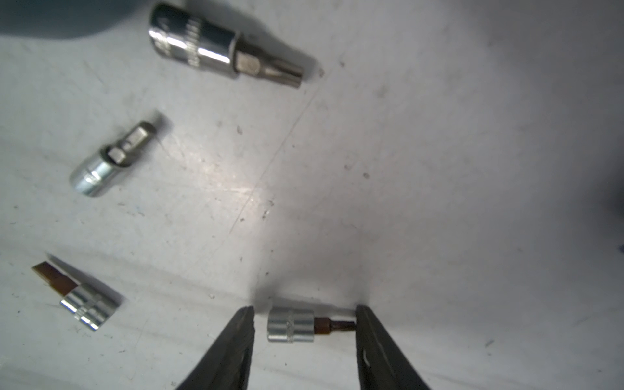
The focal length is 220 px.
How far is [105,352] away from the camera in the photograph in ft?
0.404

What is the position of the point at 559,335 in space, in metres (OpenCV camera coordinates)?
(0.103, 0.053, 0.088)

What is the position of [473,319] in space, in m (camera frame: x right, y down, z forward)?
(0.069, 0.047, 0.089)

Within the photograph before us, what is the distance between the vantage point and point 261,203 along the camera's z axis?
0.255 ft

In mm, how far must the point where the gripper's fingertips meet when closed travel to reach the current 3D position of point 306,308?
4

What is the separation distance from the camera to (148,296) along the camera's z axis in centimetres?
10.2

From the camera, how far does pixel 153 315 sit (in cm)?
10.7

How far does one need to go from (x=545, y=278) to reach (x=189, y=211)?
0.431 ft

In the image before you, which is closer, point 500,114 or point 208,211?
point 500,114

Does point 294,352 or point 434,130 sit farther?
point 294,352

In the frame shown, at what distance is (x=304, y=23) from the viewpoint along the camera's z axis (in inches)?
2.21

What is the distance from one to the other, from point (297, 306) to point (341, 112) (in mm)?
76

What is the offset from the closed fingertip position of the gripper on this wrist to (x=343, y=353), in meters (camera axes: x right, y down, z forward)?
(0.018, 0.020, 0.009)

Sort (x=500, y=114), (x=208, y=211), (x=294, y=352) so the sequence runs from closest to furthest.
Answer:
(x=500, y=114), (x=208, y=211), (x=294, y=352)

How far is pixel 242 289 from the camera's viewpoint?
0.094m

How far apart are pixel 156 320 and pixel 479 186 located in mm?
148

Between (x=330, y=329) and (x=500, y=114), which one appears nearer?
(x=500, y=114)

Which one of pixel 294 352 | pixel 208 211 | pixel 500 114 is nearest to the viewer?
pixel 500 114

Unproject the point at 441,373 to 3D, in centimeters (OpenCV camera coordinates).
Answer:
(6.5, 7.9, 10.3)

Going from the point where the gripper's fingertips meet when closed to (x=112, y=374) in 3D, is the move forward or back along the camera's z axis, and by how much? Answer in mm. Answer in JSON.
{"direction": "forward", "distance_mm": 36}

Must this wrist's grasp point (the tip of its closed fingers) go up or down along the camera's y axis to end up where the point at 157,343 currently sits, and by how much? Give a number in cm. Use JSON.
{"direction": "down", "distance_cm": 2.3}

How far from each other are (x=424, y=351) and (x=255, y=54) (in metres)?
0.127

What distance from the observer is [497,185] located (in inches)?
2.65

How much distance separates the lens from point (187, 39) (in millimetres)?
53

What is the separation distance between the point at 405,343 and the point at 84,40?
0.504ft

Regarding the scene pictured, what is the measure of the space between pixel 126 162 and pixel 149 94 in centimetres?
2.3

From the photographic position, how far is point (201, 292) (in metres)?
0.097
